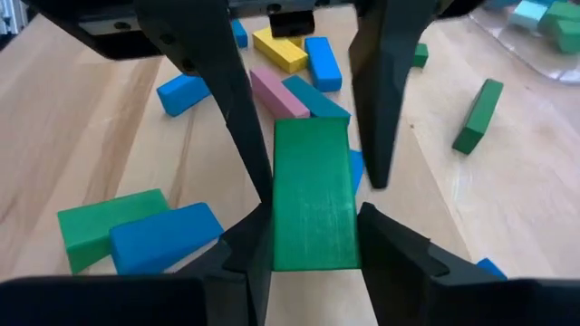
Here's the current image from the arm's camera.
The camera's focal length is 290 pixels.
The depth at the pink bar seen at (x=276, y=93) is 242 mm.
Looking at the spot at pixel (x=53, y=142) and the green block seen at (x=314, y=191), the camera sits closer to the green block seen at (x=314, y=191).
Subtracting the depth of the spot at pixel (x=253, y=310) from that of the spot at pixel (x=275, y=266) gives 27 mm.
For the spot at pixel (x=101, y=209) versus the spot at pixel (x=87, y=18), the deeper object is the spot at pixel (x=101, y=209).
